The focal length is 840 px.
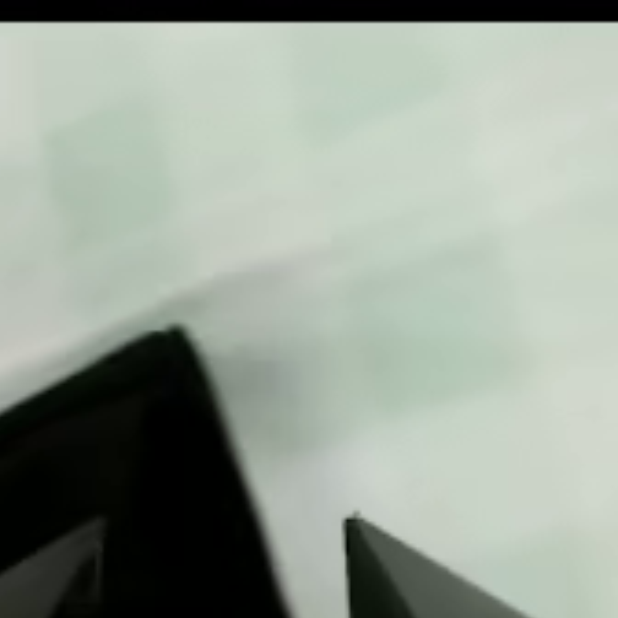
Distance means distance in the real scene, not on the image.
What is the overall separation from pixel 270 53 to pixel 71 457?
0.436 feet

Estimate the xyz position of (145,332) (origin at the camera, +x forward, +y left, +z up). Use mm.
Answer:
(252, 49, -7)

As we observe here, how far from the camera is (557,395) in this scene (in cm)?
21.7

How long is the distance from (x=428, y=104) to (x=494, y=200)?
32 millimetres

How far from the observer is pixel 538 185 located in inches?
8.93

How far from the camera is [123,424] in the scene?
9.61 inches

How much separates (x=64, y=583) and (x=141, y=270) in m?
0.119

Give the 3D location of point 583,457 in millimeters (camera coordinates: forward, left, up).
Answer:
(214, -67, -37)

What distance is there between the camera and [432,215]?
229 mm

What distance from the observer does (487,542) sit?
0.714ft

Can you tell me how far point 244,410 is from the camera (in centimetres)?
23.8

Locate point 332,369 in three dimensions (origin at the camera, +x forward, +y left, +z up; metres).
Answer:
(0.233, -0.006, -0.017)

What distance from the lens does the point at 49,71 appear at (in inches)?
10.65

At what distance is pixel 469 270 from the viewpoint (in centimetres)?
22.5

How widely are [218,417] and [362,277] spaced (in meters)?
0.056

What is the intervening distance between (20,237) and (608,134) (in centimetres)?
17.3

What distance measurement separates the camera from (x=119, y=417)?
24.5 cm

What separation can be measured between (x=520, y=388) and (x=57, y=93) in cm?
16.8
